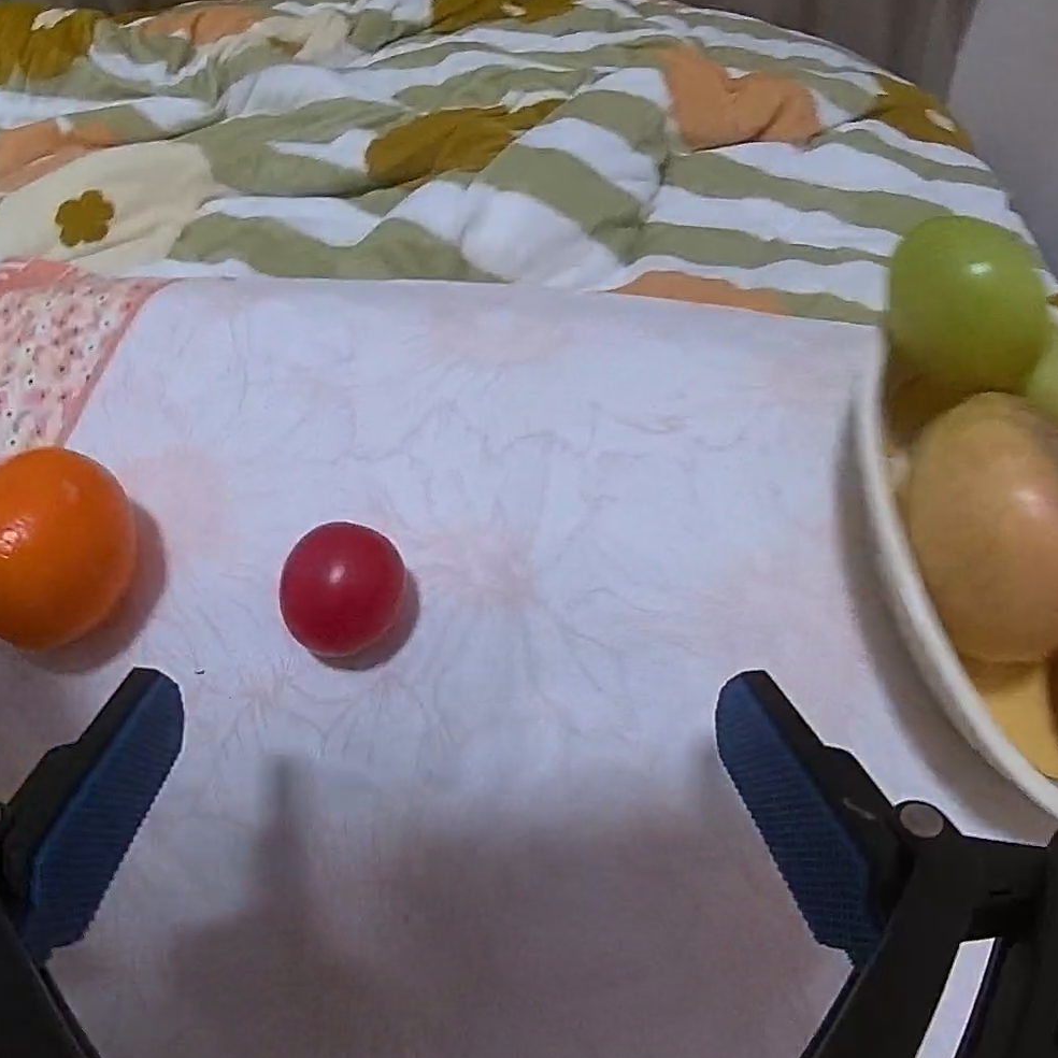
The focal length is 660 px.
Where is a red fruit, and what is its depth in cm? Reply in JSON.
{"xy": [344, 588], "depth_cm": 15.3}
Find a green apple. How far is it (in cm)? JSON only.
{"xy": [971, 323], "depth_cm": 13.1}
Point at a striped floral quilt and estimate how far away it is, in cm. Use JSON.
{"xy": [444, 140], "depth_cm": 56.5}
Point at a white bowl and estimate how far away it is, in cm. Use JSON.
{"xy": [917, 624], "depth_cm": 12.4}
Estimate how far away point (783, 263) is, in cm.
46.3
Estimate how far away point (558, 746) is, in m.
0.152
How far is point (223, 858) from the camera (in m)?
0.142
